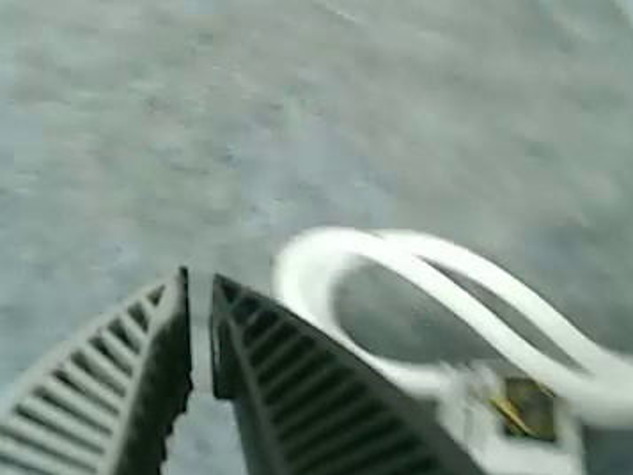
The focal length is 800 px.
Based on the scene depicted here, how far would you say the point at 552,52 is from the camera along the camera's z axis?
0.819 ft

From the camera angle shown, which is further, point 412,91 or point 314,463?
point 412,91

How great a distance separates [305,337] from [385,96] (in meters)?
0.143

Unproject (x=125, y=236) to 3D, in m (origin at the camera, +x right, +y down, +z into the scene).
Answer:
(-0.054, 0.000, 0.221)

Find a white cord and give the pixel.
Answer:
(447, 296)

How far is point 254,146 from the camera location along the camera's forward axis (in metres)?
0.235

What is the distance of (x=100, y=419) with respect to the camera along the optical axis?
0.312 ft

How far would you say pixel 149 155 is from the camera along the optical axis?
0.768 ft

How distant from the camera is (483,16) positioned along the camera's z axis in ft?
0.840

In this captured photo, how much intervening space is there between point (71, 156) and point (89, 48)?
0.042 metres

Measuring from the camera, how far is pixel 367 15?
0.257 meters

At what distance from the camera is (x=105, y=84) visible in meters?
0.246

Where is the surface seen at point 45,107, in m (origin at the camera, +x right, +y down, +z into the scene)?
(-0.084, -0.040, 0.242)

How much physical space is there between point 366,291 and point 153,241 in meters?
0.060

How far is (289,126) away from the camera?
23.7 cm

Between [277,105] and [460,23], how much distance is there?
2.59 inches

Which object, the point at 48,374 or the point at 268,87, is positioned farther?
the point at 268,87

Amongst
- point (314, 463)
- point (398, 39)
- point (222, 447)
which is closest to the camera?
point (314, 463)
